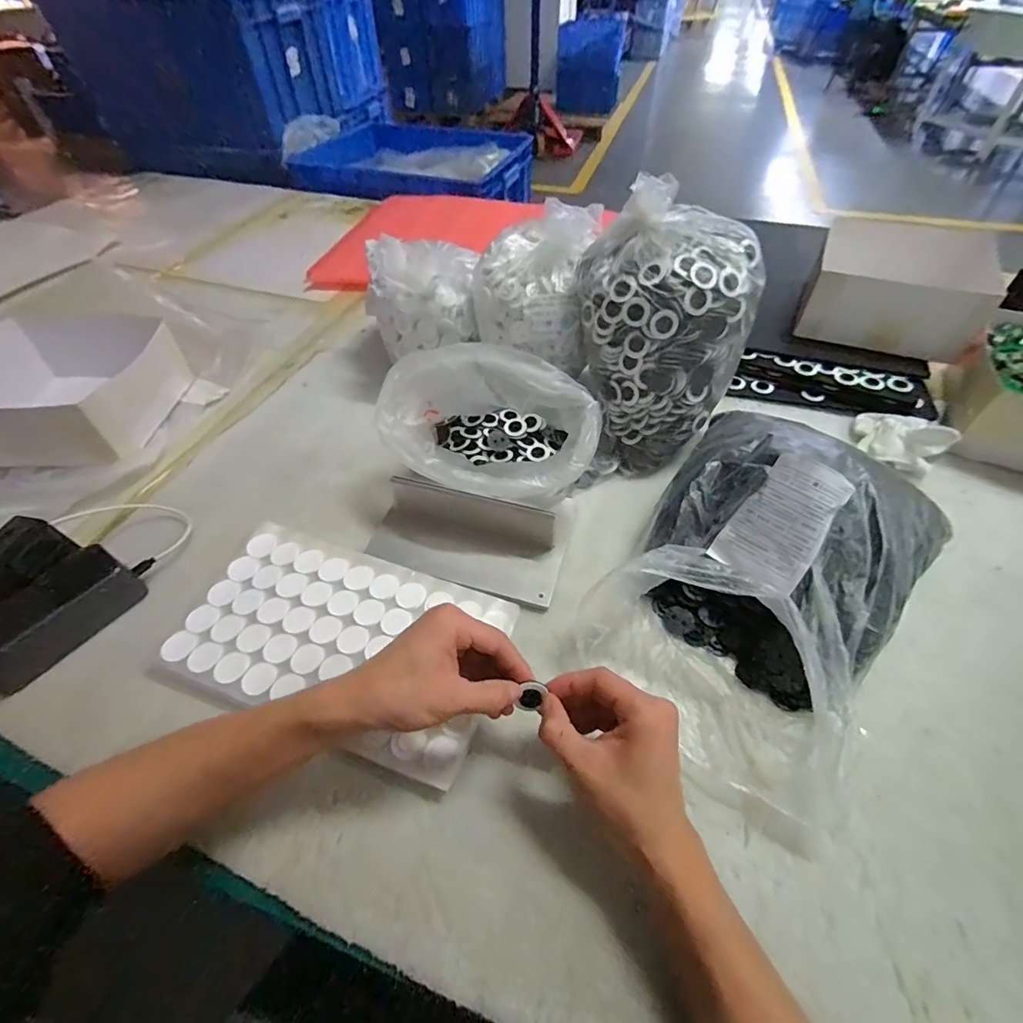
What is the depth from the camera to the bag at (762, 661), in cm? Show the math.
Edges: (880, 461), (687, 780)
Physical size parallel to the image plane: about 33.0 cm
Apparent size = sqrt((880 - 687)^2 + (780 - 461)^2) = 373 px
Focal length: about 480 px
Distance from the camera = focal length * physical size / apparent size = 480 * 33.0 / 373 = 42.5 cm
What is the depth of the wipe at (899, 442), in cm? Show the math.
Edges: (853, 418), (945, 452)
Physical size parallel to the image plane: about 11.9 cm
Apparent size = sqrt((945 - 853)^2 + (452 - 418)^2) = 98 px
Distance from the camera = focal length * physical size / apparent size = 480 * 11.9 / 98 = 58.3 cm
